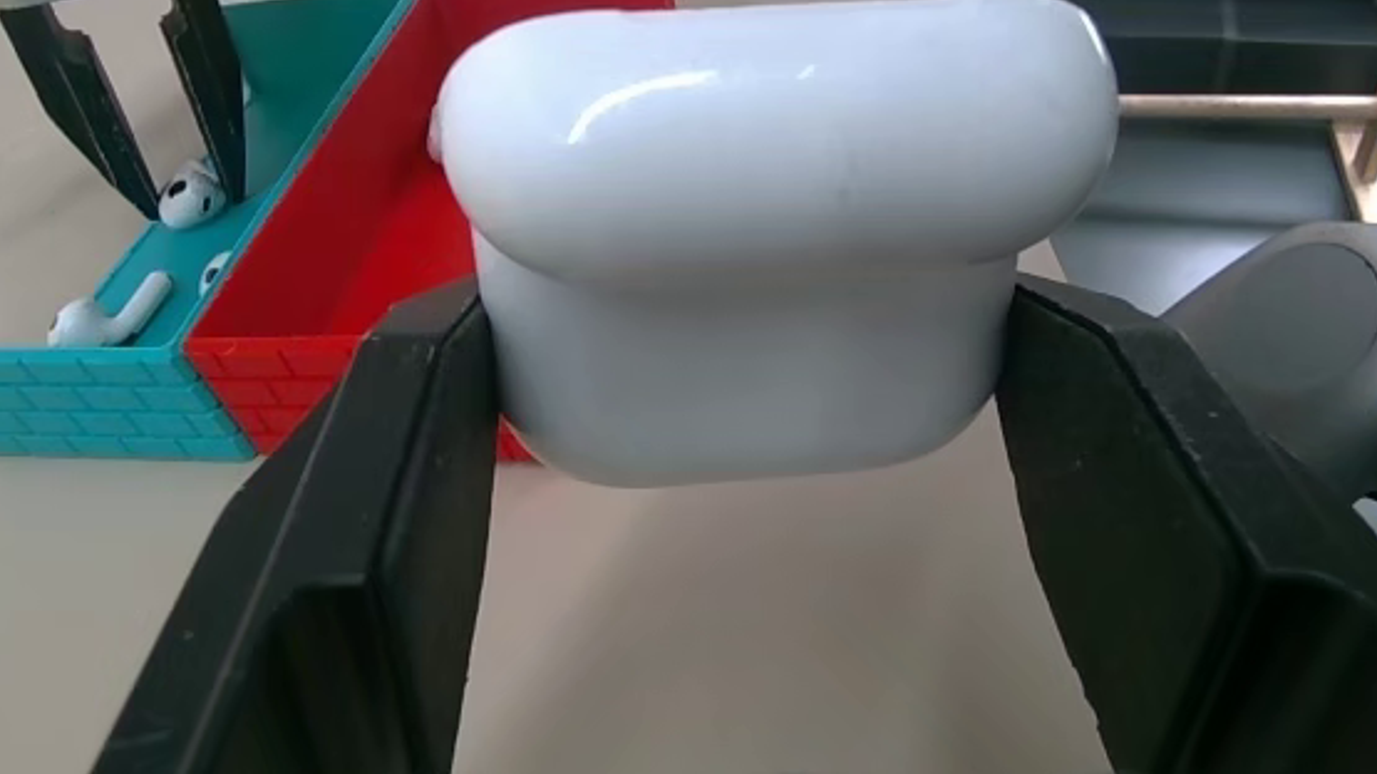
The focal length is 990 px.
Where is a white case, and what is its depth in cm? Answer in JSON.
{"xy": [762, 229], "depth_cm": 7.2}
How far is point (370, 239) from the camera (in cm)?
24.1
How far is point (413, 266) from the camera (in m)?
0.234
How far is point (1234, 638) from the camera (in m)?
0.061
